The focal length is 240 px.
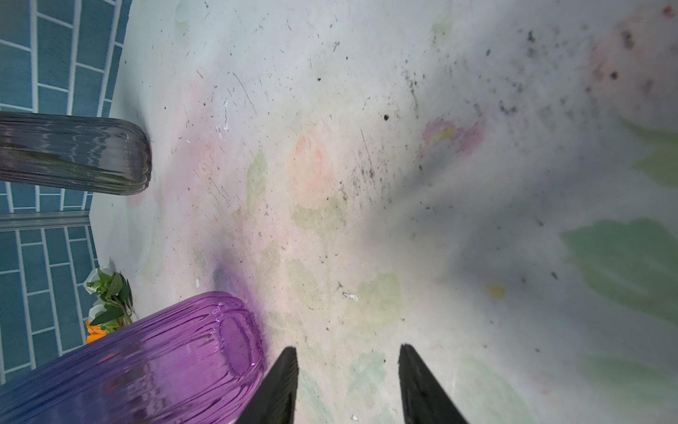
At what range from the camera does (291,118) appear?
17.7cm

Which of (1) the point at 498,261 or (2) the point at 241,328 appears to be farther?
(2) the point at 241,328

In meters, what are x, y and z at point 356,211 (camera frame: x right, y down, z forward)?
(0.010, -0.004, 0.149)

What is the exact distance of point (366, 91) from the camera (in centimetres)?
14.0

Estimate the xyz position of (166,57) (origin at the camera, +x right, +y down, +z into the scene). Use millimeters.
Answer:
(-220, -189, 300)

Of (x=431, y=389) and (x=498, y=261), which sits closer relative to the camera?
(x=431, y=389)

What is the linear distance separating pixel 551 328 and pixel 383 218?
3.35 inches

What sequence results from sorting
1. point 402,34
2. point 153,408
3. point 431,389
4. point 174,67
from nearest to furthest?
1. point 431,389
2. point 402,34
3. point 153,408
4. point 174,67

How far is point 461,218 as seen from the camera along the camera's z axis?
11.5 cm

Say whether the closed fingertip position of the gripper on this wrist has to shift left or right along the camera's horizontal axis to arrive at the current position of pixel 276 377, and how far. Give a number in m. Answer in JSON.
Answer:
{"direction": "left", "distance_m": 0.022}

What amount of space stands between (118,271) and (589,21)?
75.6 centimetres

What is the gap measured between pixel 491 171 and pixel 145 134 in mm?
458

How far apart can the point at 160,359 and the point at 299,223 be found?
0.152 metres

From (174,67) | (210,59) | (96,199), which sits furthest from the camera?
(96,199)

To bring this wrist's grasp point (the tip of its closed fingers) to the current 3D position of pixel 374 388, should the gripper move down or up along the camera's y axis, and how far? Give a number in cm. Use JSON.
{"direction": "down", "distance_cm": 4.9}

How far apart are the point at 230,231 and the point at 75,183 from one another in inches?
10.54

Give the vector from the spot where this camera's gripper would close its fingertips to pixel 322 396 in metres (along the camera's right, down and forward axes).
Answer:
(-0.015, 0.073, 0.083)

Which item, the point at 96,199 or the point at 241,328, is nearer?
the point at 241,328

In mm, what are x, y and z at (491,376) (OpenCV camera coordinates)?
(70, 69, 112)

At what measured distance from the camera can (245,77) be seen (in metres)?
0.206

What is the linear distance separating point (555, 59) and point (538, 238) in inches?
2.57

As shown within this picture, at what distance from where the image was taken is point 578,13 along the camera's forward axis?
87 mm

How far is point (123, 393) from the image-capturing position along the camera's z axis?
6.76 inches

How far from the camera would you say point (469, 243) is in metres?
0.113

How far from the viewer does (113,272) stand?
558mm

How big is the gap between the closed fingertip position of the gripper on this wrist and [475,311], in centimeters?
6.7

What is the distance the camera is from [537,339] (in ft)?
0.330
